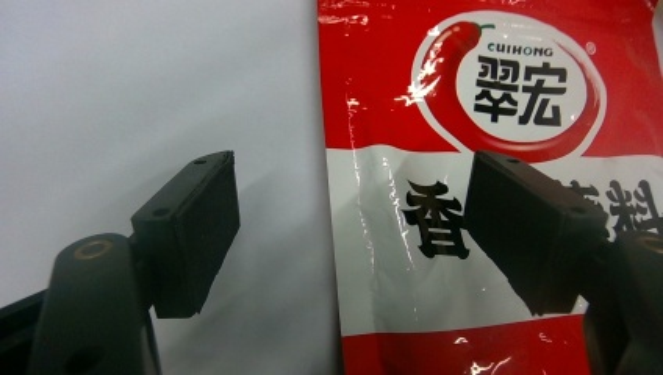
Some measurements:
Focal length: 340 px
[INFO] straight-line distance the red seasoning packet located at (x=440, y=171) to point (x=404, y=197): 19 millimeters.
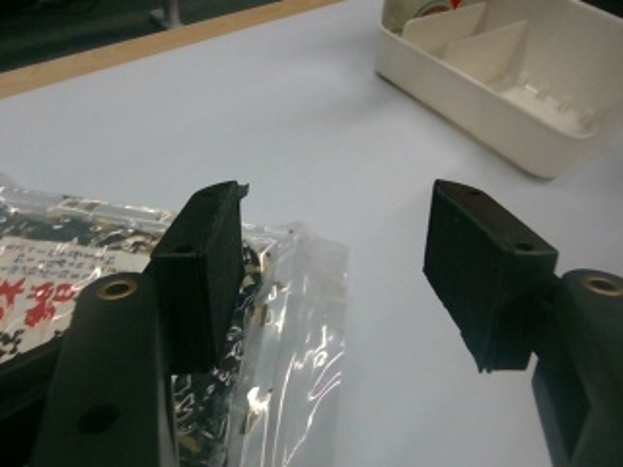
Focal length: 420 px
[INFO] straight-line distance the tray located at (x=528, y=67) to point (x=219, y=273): 471 millimeters.
